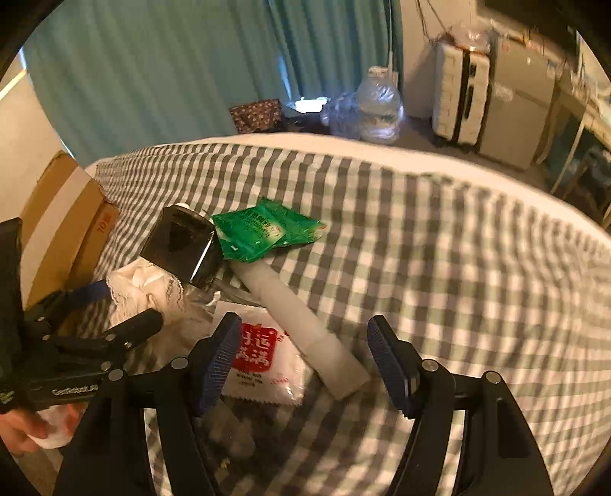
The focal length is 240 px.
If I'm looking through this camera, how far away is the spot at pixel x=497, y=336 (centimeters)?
approx. 10.3 centimeters

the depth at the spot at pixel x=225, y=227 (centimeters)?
approx. 16.0 centimeters

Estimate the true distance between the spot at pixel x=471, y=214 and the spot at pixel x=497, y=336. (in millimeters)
approx. 85 millimeters

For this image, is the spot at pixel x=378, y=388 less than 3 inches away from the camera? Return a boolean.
false

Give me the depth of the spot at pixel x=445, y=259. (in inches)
approx. 5.1 inches

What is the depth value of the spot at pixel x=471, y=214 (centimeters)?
approx. 13.5 centimeters

